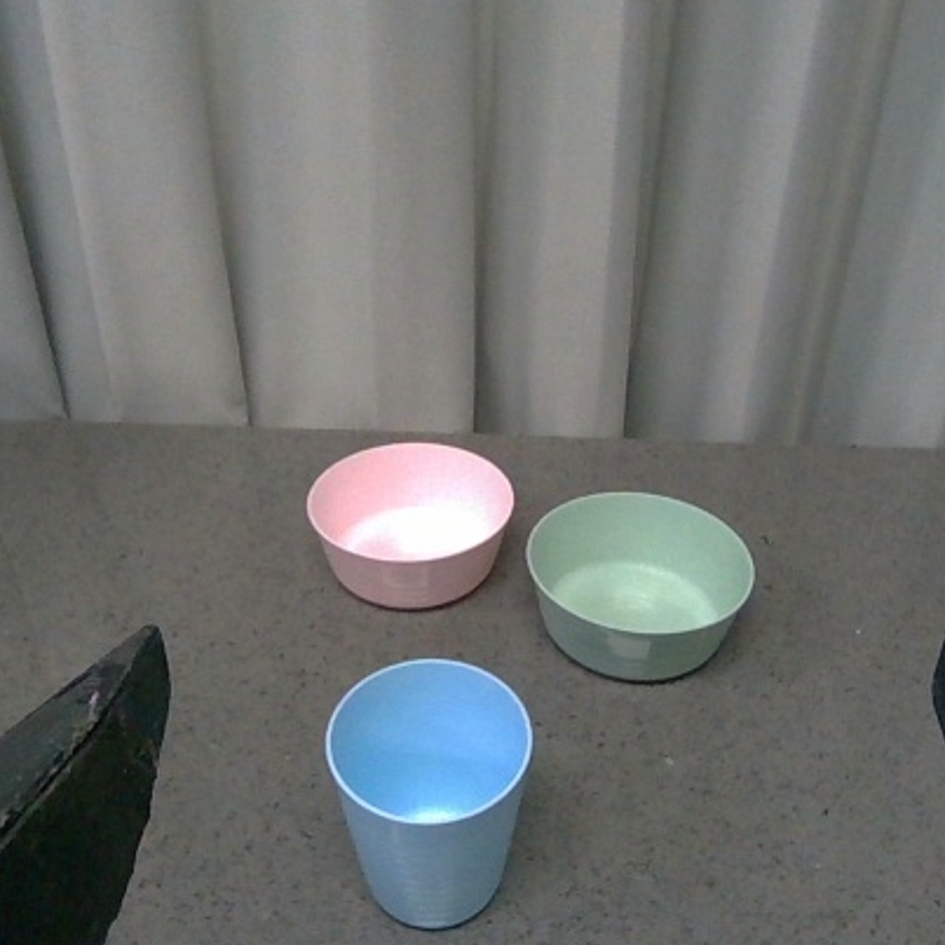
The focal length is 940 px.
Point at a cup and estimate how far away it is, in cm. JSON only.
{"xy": [432, 735], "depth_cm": 39.9}
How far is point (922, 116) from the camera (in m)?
0.61
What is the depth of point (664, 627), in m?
0.52
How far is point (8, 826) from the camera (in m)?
0.07
